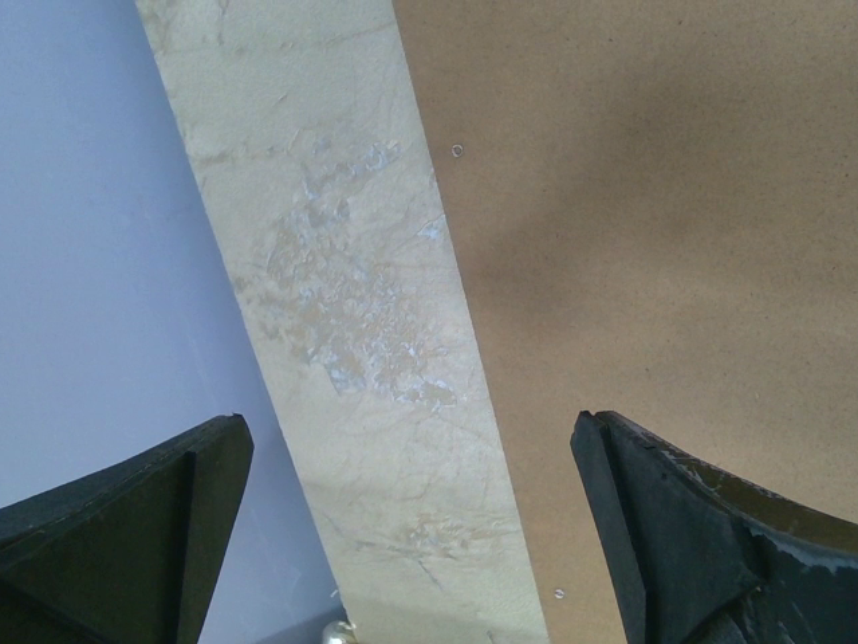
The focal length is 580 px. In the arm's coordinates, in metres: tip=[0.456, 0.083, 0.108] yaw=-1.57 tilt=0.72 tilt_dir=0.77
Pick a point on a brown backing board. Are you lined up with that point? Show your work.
Brown backing board: at (724, 187)
Going straight down, the gripper lands at: (544, 329)
Error right in the image ≈ 0.055 m
Error up in the image ≈ 0.057 m
Image right, in the arm's axes = (cos(yaw), sin(yaw)) = (cos(-1.57), sin(-1.57)) = (0.001, -1.000)
Image up, in the arm's axes = (-sin(yaw), cos(yaw)) = (1.000, 0.001)
Move = error right × image right + error up × image up = 0.055 × (0.001, -1.000) + 0.057 × (1.000, 0.001) = (0.057, -0.055) m
New position = tip + move = (0.456, 0.083) + (0.057, -0.055) = (0.513, 0.028) m
Length of the move = √(0.057² + (-0.055)²) = 0.079 m
Lined up (within 0.02 m)? 0.079 ≥ 0.02, so no
